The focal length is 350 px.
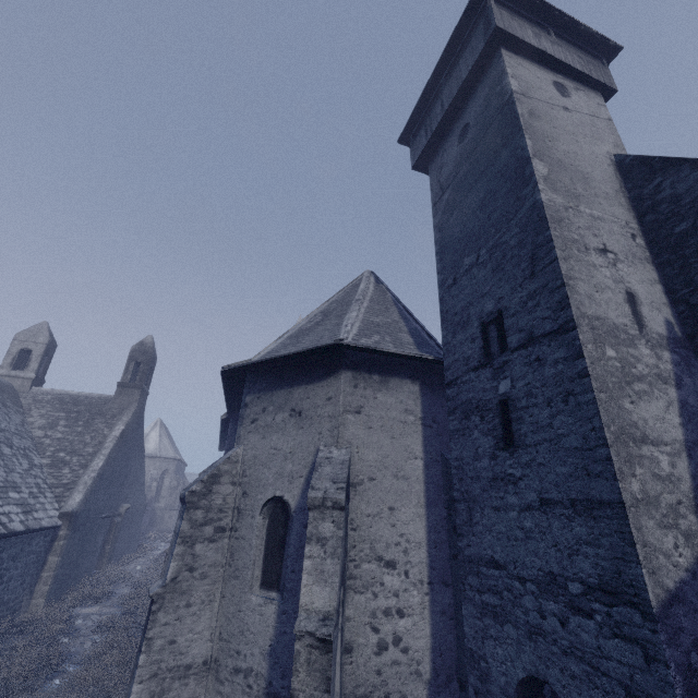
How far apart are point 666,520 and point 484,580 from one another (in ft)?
9.67

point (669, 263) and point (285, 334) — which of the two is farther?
point (285, 334)

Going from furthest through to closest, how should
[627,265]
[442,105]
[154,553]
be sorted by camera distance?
[154,553] → [442,105] → [627,265]

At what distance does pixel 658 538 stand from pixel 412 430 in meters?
4.65

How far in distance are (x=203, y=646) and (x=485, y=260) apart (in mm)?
9885

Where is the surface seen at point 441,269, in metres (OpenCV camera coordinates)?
(2.38, -2.04, 9.00)

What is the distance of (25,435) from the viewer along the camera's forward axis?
15.5 m

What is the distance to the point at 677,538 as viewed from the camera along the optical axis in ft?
13.3

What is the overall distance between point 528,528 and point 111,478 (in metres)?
19.0

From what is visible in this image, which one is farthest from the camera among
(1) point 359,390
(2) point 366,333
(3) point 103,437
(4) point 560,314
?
(3) point 103,437

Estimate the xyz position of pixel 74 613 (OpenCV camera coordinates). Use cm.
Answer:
(-952, 918, 1211)

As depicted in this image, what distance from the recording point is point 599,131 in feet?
25.8

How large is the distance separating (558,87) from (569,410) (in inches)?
310

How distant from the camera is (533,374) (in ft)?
18.2

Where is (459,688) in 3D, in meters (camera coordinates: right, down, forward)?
(2.06, 6.32, 6.49)

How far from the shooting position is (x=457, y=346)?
7734 mm

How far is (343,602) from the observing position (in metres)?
6.12

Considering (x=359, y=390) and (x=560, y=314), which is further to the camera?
(x=359, y=390)

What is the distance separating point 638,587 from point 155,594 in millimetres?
8072

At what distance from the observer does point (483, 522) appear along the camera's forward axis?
6094 mm

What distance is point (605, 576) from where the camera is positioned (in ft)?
13.3

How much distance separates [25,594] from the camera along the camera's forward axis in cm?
1131

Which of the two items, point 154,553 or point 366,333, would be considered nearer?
point 366,333
